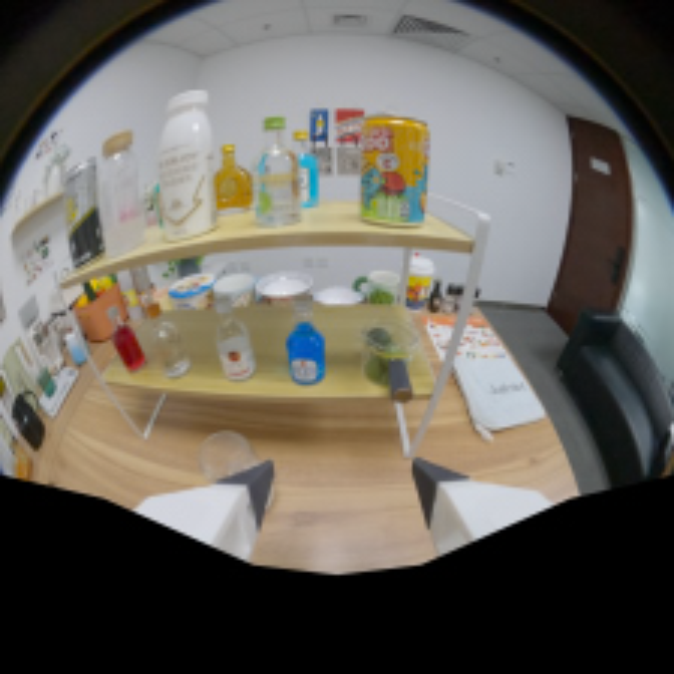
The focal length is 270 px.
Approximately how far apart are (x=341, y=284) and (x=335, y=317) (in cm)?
185.4

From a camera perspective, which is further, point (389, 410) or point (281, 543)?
point (389, 410)

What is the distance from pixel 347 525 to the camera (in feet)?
0.944

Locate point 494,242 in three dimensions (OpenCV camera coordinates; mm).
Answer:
(1403, -862, 1918)

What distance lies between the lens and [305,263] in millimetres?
2089

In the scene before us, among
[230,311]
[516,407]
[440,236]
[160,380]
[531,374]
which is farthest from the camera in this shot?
[531,374]

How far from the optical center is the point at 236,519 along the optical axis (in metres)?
0.073

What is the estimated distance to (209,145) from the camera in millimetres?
157

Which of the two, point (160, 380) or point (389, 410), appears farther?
point (389, 410)

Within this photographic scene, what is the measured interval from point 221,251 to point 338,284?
2067mm

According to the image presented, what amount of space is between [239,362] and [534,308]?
3.083m

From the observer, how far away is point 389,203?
0.175m

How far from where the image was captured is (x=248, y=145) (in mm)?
1459

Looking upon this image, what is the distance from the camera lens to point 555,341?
5.963ft

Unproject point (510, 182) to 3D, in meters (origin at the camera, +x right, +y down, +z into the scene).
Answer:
(1.484, -1.350, 1.561)

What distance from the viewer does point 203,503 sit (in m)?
0.070

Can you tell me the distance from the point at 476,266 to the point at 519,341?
2162 mm

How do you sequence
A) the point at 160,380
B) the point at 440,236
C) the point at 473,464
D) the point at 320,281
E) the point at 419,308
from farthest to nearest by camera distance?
the point at 320,281
the point at 419,308
the point at 473,464
the point at 160,380
the point at 440,236

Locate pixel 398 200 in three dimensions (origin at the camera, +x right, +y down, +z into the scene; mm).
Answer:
(46, -103, 172)

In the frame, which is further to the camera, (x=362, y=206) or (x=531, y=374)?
(x=531, y=374)

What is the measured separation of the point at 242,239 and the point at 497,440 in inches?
19.14

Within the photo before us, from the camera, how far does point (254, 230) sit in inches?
7.48

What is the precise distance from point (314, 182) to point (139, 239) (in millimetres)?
205
